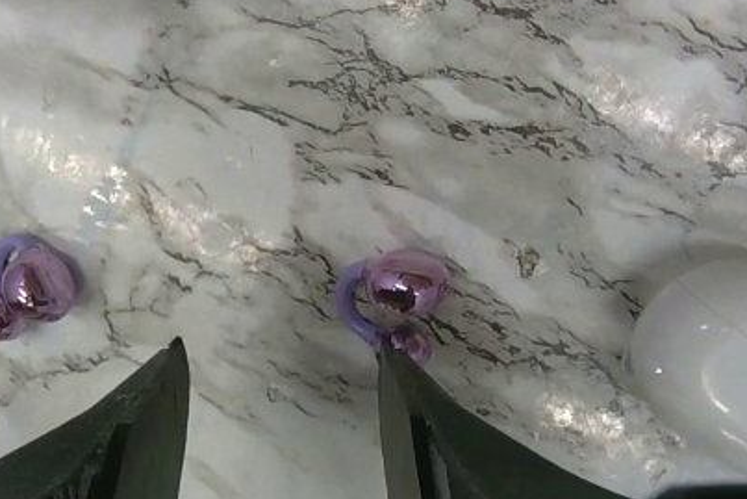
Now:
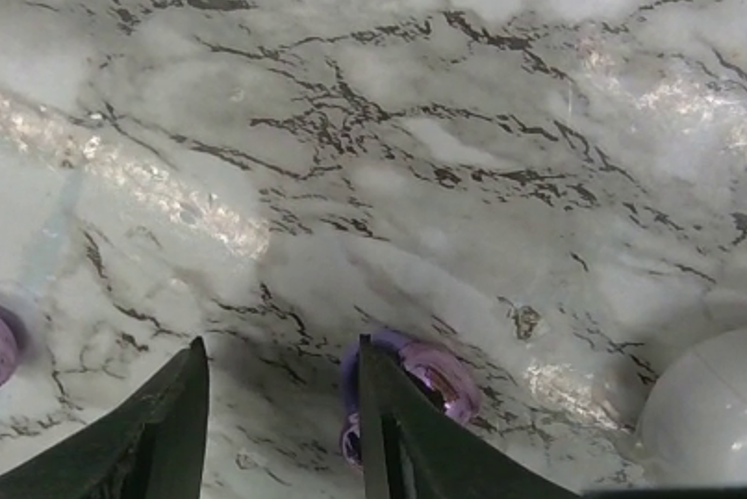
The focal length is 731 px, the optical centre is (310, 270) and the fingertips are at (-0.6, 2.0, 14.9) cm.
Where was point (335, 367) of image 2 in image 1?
[358, 304]
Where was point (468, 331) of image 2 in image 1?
[476, 270]
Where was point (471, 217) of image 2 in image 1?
[480, 167]
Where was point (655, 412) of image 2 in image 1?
[642, 341]
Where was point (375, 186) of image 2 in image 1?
[396, 139]
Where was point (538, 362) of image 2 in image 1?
[539, 299]
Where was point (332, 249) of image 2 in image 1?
[357, 196]
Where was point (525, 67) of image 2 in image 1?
[527, 34]
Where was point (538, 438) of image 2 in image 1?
[539, 370]
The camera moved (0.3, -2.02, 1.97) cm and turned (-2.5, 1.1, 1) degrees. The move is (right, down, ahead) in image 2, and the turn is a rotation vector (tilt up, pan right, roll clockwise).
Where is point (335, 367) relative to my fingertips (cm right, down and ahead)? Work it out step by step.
Match in image 1: (358, 304)
Lens distortion: small
Corrected for the turn = (358, 304) rotated by (2.5, -1.1, -1) degrees = (344, 271)
Shift in y = 271 − 367 = -96 px
Pixels from centre = 271 − 270 = 1 px
Depth = (focal length × move down − pixels from centre × move ahead) ÷ shift = (731 × (-2.02) − 1 × 1.97) ÷ (-96) = (-1476.62 − 1.97) ÷ (-96) = -1478.59 ÷ (-96) = 15.4 cm
Right of the camera = (x − centre x) × depth ÷ focal length = (335 − 310) × 15.4 ÷ 731 = 0.5 cm
Down from the camera = (y − centre y) × depth ÷ focal length = (367 − 270) × 15.4 ÷ 731 = 2.0 cm
From the fingertips = (right, down, depth) − fingertips = (0.5, 2.0, 15.4) − (-0.6, 2.0, 14.9) = (1.1, 0.0, 0.5) cm
If I closed now, would that point be between the fingertips? yes
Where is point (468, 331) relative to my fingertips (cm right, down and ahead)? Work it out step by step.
Match in image 1: (476, 270)
Lens distortion: small
Corrected for the turn = (476, 270) rotated by (2.5, -1.1, -1) degrees = (461, 235)
Shift in y = 235 − 331 = -96 px
Pixels from centre = 235 − 270 = -35 px
Depth = (focal length × move down − pixels from centre × move ahead) ÷ shift = (731 × (-2.02) − (-35) × 1.97) ÷ (-96) = (-1476.62 − (-68.95)) ÷ (-96) = -1407.67 ÷ (-96) = 14.7 cm
Right of the camera = (x − centre x) × depth ÷ focal length = (468 − 310) × 14.7 ÷ 731 = 3.2 cm
Down from the camera = (y − centre y) × depth ÷ focal length = (331 − 270) × 14.7 ÷ 731 = 1.2 cm
From the fingertips = (right, down, depth) − fingertips = (3.2, 1.2, 14.7) − (-0.6, 2.0, 14.9) = (3.8, -0.8, -0.2) cm
If I closed now, would that point be between the fingertips? maybe
